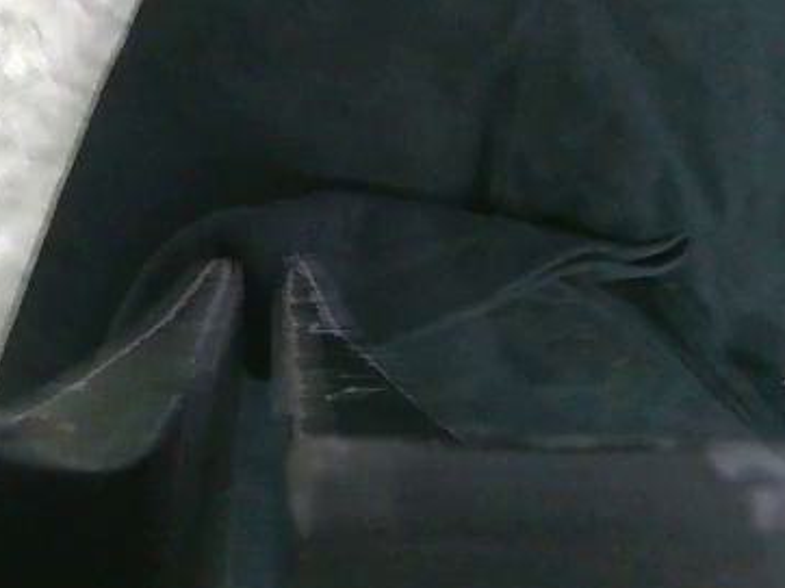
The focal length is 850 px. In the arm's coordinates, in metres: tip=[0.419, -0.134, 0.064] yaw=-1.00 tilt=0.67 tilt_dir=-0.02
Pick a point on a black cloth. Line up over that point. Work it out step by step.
Black cloth: pixel (562, 29)
Going straight down, the gripper lands at: (188, 191)
Error right in the image ≈ 0.093 m
Error up in the image ≈ 0.032 m
Image right, in the arm's axes = (cos(yaw), sin(yaw)) = (cos(-1.00), sin(-1.00)) = (0.540, -0.841)
Image up, in the arm's axes = (-sin(yaw), cos(yaw)) = (0.841, 0.540)
Move = error right · image right + error up · image up = 0.093 · (0.540, -0.841) + 0.032 · (0.841, 0.540) = (0.077, -0.061) m
New position = tip + move = (0.419, -0.134) + (0.077, -0.061) = (0.496, -0.195) m
Length of the move = √(0.077² + (-0.061)²) = 0.098 m
Lined up before the move (within 0.02 m)? 0.098 ≥ 0.02, so no
